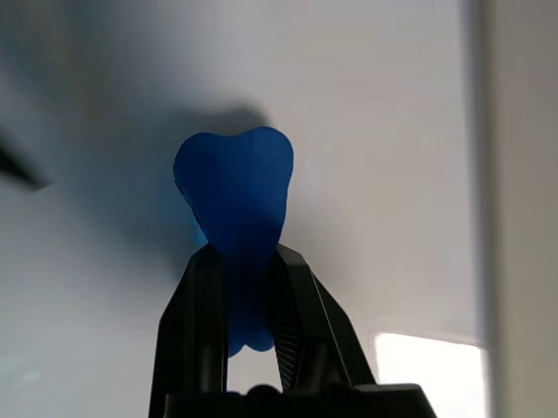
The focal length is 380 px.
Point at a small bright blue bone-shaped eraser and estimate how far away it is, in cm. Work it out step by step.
Location: (232, 179)
Endpoints: (230, 136), (253, 348)
Apparent span = sqrt((253 - 230)^2 + (348 - 136)^2) = 213 px
Physical span: about 7.5 cm
Depth = focal length * physical span / apparent span = 380 * 7.5 / 213 = 13.4 cm
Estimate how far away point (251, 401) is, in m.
0.065
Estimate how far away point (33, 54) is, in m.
0.138
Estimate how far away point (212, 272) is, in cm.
10.9
